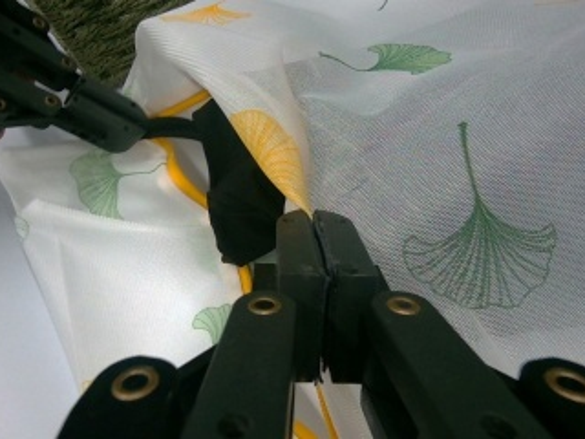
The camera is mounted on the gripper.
For point (2, 352) versus the black cloth located at (238, 200), closer to the camera is the black cloth located at (238, 200).
From the camera's viewpoint, the closer of point (236, 214) and point (59, 225) is point (236, 214).
In this image, the depth of point (384, 394) is roughly 0.070 m.
Seen from the camera, point (170, 328) lies at a depth of 0.199 m.
A string stretched from point (388, 72) to the black cloth located at (238, 200) would measure 0.145 m.
The distance separating point (97, 291) and point (170, 328) is roughly 0.047 m.
Point (97, 291) sits 0.210 m from the camera.
